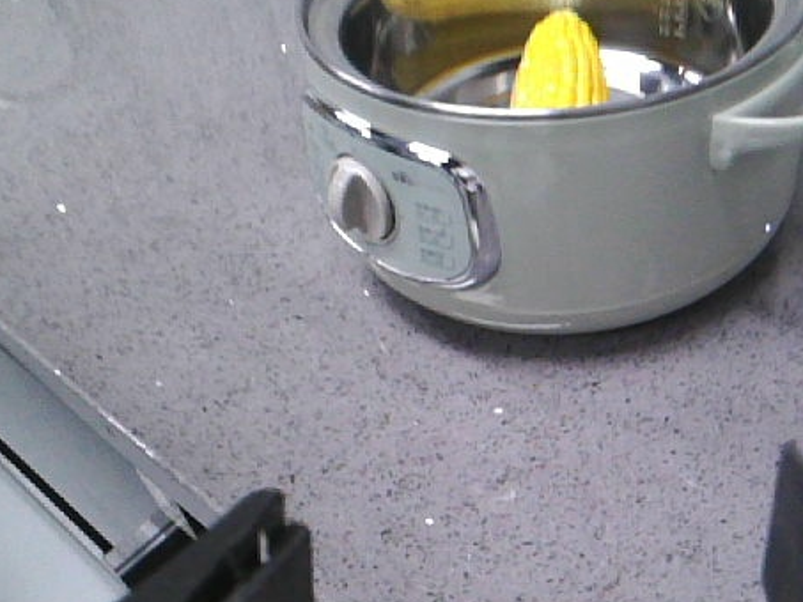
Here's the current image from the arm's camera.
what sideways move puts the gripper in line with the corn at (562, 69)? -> Right 18 mm.
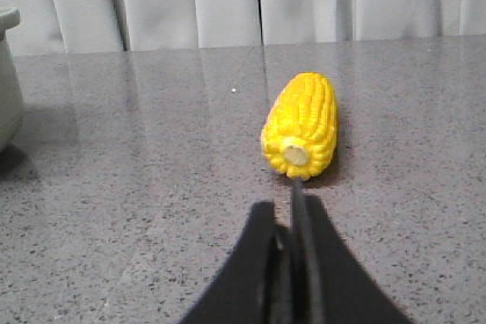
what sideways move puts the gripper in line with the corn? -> Right 10 mm.
